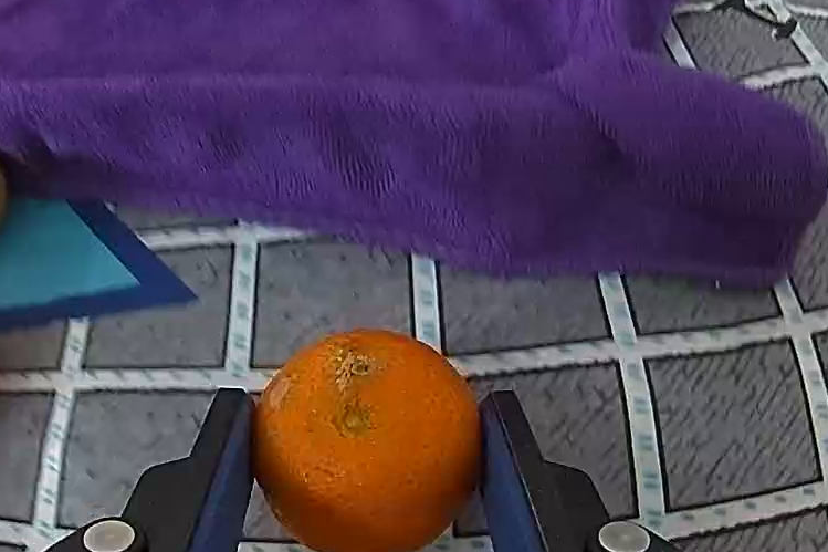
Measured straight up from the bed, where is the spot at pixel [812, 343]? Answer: ~0.000 m
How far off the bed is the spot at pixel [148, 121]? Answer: ~0.029 m
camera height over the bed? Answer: ~0.132 m
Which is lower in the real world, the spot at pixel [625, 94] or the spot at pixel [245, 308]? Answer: the spot at pixel [245, 308]
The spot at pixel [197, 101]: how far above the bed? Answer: ~0.033 m
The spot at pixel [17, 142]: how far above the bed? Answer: ~0.024 m
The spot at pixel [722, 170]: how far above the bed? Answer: ~0.028 m
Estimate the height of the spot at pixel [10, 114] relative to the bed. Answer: ~0.032 m
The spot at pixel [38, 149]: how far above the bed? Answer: ~0.021 m
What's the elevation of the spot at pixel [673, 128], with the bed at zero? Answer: ~0.034 m
